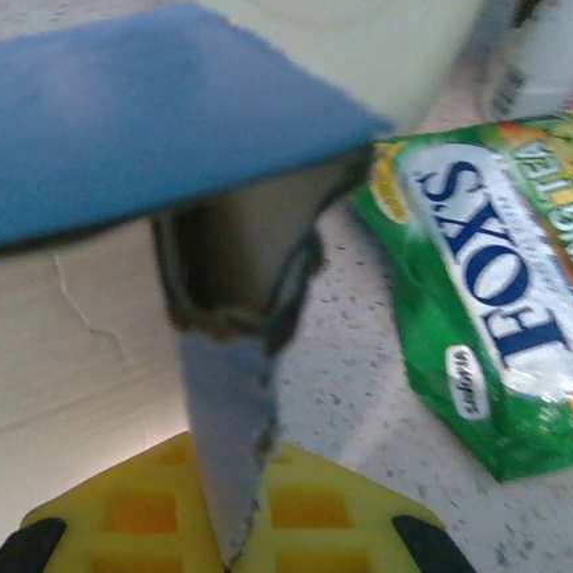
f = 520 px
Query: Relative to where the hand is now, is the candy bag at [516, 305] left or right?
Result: Right.
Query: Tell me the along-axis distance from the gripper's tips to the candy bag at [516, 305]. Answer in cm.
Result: 7.3 centimeters.
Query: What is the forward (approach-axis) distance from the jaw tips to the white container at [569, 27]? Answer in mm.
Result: 137 millimeters.
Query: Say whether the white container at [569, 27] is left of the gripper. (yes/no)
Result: No.
